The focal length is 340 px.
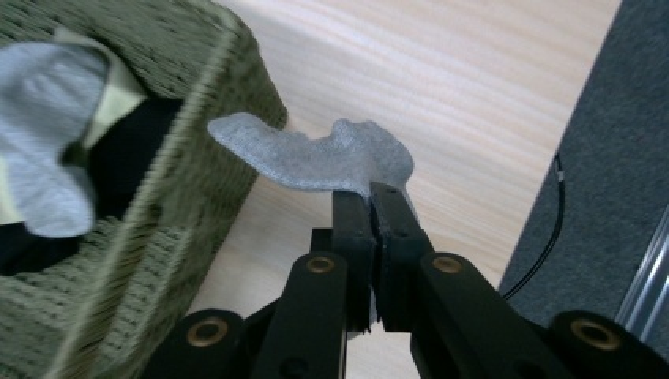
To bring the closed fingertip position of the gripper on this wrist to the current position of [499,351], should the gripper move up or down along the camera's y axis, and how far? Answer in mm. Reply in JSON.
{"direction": "down", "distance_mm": 17}

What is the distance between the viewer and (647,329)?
2.815ft

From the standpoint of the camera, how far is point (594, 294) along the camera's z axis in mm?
878

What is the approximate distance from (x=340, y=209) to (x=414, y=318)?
0.113ft

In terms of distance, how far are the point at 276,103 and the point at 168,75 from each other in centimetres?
9.7

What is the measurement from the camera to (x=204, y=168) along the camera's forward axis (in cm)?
15.9

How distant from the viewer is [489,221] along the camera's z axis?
24.3cm

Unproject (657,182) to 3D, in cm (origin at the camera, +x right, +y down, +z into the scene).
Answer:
(82.8, -1.7, 87.3)

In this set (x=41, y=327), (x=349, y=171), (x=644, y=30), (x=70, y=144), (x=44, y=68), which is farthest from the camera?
(x=644, y=30)

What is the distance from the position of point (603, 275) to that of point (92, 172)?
3.611ft

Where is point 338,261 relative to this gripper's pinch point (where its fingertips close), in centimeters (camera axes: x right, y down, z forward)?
(-0.8, 0.9, -3.8)

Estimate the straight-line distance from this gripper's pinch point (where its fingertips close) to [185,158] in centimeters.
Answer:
7.7

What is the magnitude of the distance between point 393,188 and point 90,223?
169mm

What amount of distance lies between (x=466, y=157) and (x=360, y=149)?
0.400 ft

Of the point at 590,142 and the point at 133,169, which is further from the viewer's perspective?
the point at 590,142

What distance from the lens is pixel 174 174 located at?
0.448 ft

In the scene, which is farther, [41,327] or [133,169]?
[41,327]

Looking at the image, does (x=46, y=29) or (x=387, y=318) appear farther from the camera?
(x=46, y=29)

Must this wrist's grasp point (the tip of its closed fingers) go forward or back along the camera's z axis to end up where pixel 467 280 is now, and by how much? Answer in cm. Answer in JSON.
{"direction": "back", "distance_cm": 4.4}

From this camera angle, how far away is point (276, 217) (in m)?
0.249

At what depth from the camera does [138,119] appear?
0.226m

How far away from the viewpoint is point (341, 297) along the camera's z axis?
6.3 centimetres

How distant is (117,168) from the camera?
0.217 m

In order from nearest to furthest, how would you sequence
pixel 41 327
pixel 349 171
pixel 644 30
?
1. pixel 349 171
2. pixel 41 327
3. pixel 644 30

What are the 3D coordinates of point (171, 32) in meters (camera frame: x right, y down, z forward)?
(-0.084, -0.081, 0.176)

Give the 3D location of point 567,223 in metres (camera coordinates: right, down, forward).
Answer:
(0.603, 0.089, 0.880)

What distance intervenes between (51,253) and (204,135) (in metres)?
0.170
